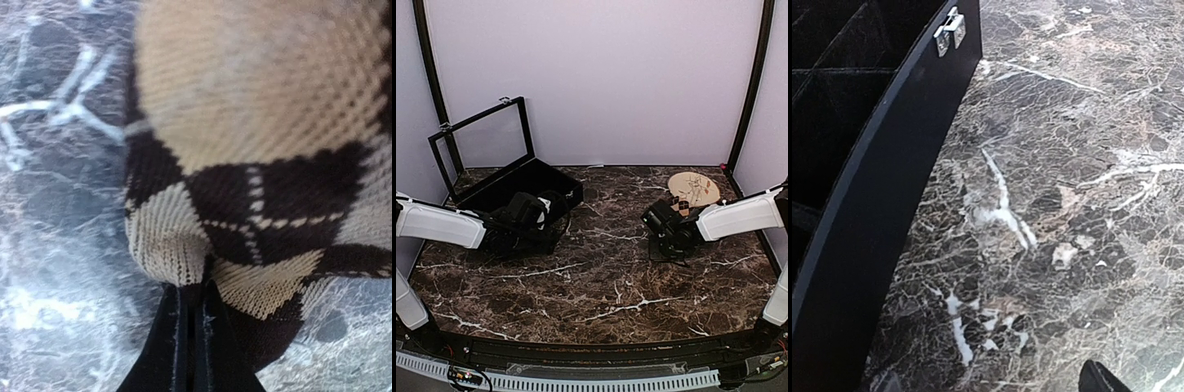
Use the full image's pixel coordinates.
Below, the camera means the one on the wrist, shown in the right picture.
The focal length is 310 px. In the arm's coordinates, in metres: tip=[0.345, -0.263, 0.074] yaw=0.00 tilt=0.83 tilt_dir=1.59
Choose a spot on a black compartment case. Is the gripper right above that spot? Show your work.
Black compartment case: at (873, 208)
Spot straight below the gripper: (992, 366)
Offset right in the picture ≈ -0.049 m
Offset up in the picture ≈ 0.068 m
Picture right, in the arm's axes = (cos(yaw), sin(yaw)) = (cos(0.00), sin(0.00)) = (1.000, 0.000)
Picture up, in the arm's axes = (-sin(yaw), cos(yaw)) = (0.000, 1.000)
Move = offset right * picture right + offset up * picture up = -0.049 * (1.000, 0.000) + 0.068 * (0.000, 1.000) = (-0.049, 0.068) m
New position = tip + move = (0.345, -0.263) + (-0.049, 0.068) = (0.296, -0.195) m
Distance to move = sqrt((-0.049)^2 + 0.068^2) = 0.084 m
Lined up (within 0.02 m)? 0.084 >= 0.02, so no
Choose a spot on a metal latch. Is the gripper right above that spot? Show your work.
Metal latch: at (948, 30)
Spot straight below the gripper: (992, 366)
Offset right in the picture ≈ -0.018 m
Offset up in the picture ≈ 0.156 m
Picture right, in the arm's axes = (cos(yaw), sin(yaw)) = (cos(0.00), sin(0.00)) = (1.000, 0.000)
Picture up, in the arm's axes = (-sin(yaw), cos(yaw)) = (0.000, 1.000)
Move = offset right * picture right + offset up * picture up = -0.018 * (1.000, 0.000) + 0.156 * (0.000, 1.000) = (-0.018, 0.156) m
New position = tip + move = (0.345, -0.263) + (-0.018, 0.156) = (0.327, -0.107) m
Distance to move = sqrt((-0.018)^2 + 0.156^2) = 0.157 m
Lined up (within 0.02 m)? 0.157 >= 0.02, so no
